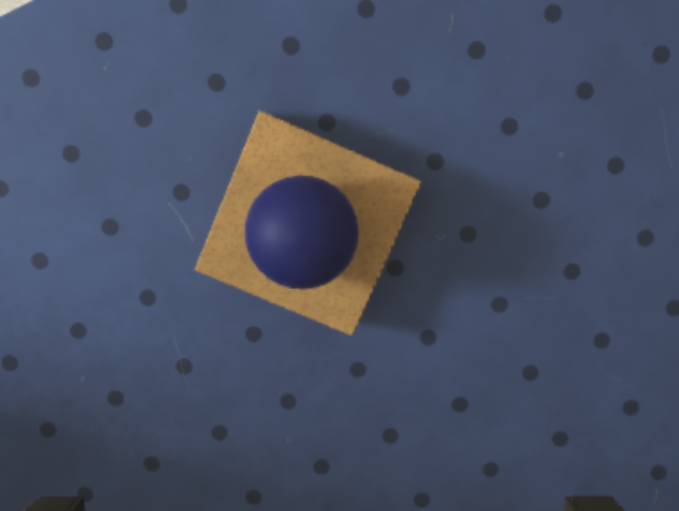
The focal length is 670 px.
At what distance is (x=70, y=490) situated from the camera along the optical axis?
49.9 centimetres

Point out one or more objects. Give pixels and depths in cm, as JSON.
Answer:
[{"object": "ball", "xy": [301, 232], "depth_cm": 36.1}, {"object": "box", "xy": [343, 167], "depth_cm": 42.1}]

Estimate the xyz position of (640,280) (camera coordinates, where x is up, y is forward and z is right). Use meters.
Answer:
(-0.017, 0.467, 0.211)

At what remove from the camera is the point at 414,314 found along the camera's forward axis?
0.473 metres

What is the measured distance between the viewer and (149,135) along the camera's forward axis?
0.456m

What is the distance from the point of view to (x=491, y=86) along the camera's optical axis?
0.447 m

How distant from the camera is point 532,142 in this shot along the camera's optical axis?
0.453 metres

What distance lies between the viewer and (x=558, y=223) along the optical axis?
46.1cm

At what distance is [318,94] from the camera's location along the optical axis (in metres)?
0.450

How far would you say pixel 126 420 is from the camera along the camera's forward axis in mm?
490
